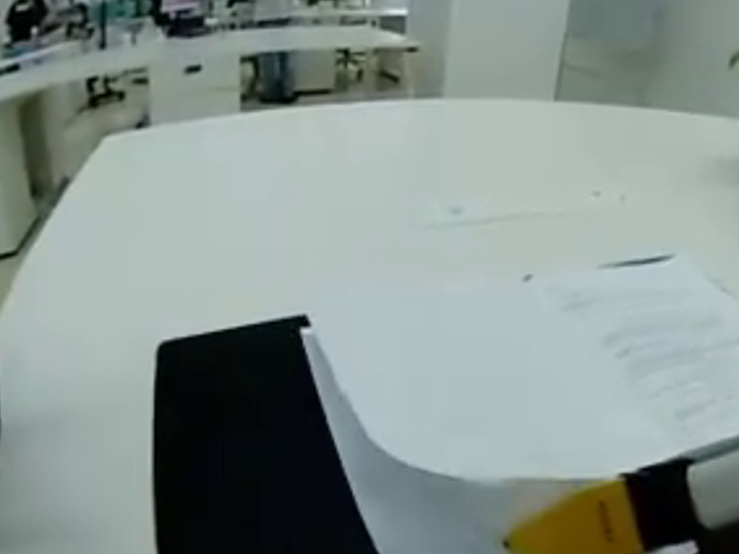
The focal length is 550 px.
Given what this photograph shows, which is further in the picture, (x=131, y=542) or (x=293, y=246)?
(x=293, y=246)

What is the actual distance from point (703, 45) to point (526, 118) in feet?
7.544

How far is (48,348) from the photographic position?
396mm

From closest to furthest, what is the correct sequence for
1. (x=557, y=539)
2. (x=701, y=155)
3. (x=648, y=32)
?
(x=557, y=539)
(x=701, y=155)
(x=648, y=32)

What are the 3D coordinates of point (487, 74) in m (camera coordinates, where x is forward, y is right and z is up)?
(2.894, 0.602, 1.142)

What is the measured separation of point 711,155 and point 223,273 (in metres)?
0.912

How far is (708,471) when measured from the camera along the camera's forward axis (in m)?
0.126

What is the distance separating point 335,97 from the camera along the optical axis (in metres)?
4.809

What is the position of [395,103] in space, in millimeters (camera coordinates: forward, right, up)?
(1085, 40, 352)

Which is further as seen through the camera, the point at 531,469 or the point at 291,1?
the point at 291,1

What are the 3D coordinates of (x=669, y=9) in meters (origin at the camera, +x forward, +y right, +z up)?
(2.608, 1.625, 1.641)

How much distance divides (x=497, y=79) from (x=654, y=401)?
293.0 centimetres

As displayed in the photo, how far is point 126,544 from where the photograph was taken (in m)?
0.246

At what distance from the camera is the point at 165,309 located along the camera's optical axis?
0.438 m

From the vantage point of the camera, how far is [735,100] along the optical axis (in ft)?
7.679

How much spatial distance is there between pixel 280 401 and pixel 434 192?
0.376 meters

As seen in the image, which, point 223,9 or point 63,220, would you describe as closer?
point 63,220

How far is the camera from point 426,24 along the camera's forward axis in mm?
2891

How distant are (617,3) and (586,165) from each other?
9.635ft

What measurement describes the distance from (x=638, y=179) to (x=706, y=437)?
1.800ft

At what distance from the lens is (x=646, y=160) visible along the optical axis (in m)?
0.820

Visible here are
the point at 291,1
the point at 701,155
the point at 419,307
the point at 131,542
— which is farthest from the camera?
the point at 291,1

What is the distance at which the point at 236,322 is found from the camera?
1.369 ft
